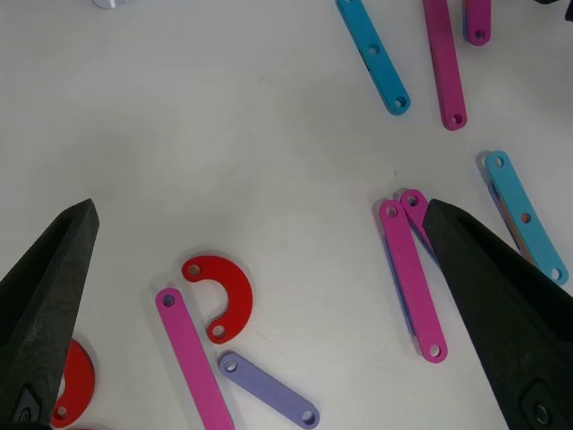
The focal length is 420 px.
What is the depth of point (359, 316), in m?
0.332
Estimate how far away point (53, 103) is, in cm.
33.9
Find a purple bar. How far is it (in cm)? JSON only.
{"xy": [268, 390], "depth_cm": 31.6}
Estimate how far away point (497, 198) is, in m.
0.350
